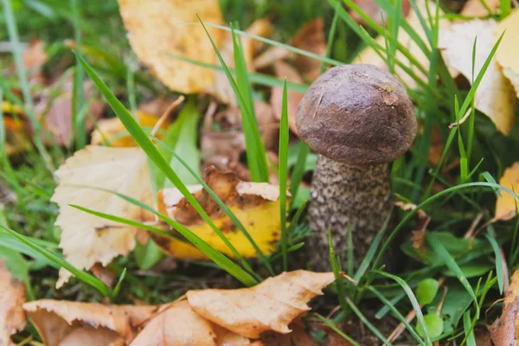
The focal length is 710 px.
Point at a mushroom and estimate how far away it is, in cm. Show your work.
Pixel: (353, 155)
Edges: (329, 269), (363, 65)
Apparent size = √((363 − 329)² + (269 − 65)²) = 207 px
True size ≈ 8.6 cm
Distance = focal length × true size ÷ apparent size = 710 × 8.6 ÷ 207 = 29.5 cm
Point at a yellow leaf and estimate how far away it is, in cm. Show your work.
Pixel: (260, 303)
Edges: (200, 315), (333, 280)
Apparent size = √((333 − 200)² + (315 − 280)²) = 138 px
True size ≈ 6.0 cm
Distance = focal length × true size ÷ apparent size = 710 × 6.0 ÷ 138 = 30.9 cm
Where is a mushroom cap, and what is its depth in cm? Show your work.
Pixel: (357, 116)
Edges: (298, 107), (415, 124)
Apparent size = √((415 − 298)² + (124 − 107)²) = 118 px
True size ≈ 4.8 cm
Distance = focal length × true size ÷ apparent size = 710 × 4.8 ÷ 118 = 28.9 cm
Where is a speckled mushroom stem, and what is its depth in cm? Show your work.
Pixel: (347, 208)
Edges: (325, 270), (362, 166)
Apparent size = √((362 − 325)² + (270 − 166)²) = 110 px
True size ≈ 5.1 cm
Distance = focal length × true size ÷ apparent size = 710 × 5.1 ÷ 110 = 32.9 cm
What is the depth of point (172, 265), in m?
0.356
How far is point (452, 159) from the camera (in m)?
0.368
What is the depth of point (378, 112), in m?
0.286
